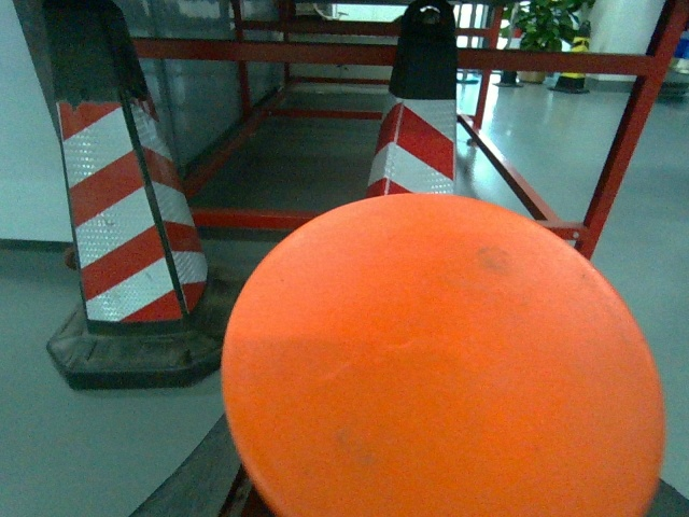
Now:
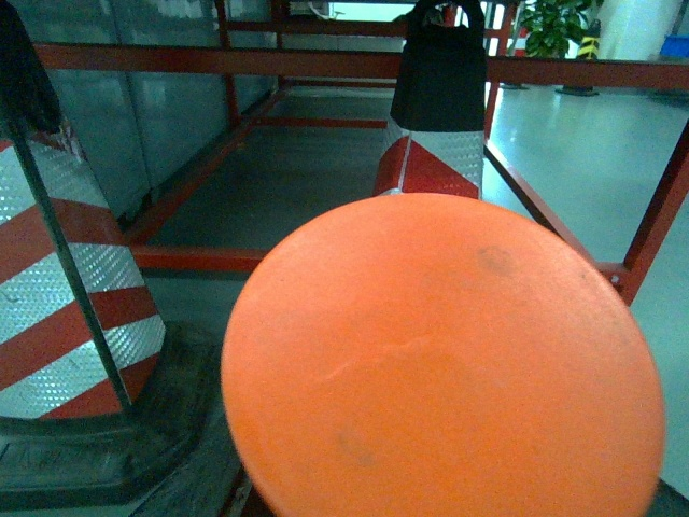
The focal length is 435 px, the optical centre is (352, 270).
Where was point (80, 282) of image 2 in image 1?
[158, 212]
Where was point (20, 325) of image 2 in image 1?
[113, 244]
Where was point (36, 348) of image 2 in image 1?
[123, 263]
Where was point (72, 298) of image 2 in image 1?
[152, 224]
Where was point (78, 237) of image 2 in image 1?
[156, 178]
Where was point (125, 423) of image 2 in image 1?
[184, 328]
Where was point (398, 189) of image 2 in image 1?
[394, 142]
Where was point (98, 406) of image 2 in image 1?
[164, 313]
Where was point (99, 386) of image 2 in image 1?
[167, 295]
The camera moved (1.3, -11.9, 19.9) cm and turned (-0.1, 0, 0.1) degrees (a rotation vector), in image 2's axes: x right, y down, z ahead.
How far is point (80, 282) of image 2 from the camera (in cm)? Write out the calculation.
In image 1: (158, 212)
Lens distortion: small
Without the rotation = (158, 212) rotated by (0.1, 0, -0.1) degrees = (158, 212)
Disparity in x = 158 - 80 = 78 px
Pixels from centre = 158 - 352 = -194 px
Depth = (focal length * move right - pixels from centre * move ahead) / disparity = (435 * 1.3 - (-194) * 19.9) / 78 = (565.5 - (-3860.6)) / 78 = 4426.1 / 78 = 56.7 cm
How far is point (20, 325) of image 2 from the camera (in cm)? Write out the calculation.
In image 1: (113, 244)
Lens distortion: small
Without the rotation = (113, 244) rotated by (0.1, 0, -0.1) degrees = (113, 244)
Disparity in x = 113 - 20 = 93 px
Pixels from centre = 113 - 352 = -239 px
Depth = (focal length * move right - pixels from centre * move ahead) / disparity = (435 * 1.3 - (-239) * 19.9) / 93 = (565.5 - (-4756.1)) / 93 = 5321.6 / 93 = 57.2 cm
